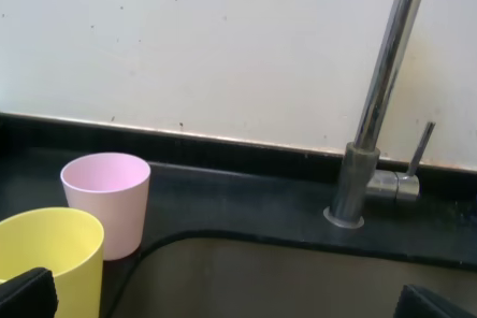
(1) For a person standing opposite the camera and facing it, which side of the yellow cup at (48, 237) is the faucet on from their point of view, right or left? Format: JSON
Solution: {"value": "left"}
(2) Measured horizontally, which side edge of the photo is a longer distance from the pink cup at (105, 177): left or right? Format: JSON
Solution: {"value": "right"}
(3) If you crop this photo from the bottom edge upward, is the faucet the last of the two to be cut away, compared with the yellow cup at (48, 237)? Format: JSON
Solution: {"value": "yes"}
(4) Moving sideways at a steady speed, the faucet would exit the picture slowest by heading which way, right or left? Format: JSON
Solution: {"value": "left"}
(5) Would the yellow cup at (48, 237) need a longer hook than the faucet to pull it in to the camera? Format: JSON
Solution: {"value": "no"}
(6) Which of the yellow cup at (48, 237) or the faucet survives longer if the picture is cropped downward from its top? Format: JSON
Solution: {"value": "the yellow cup"}
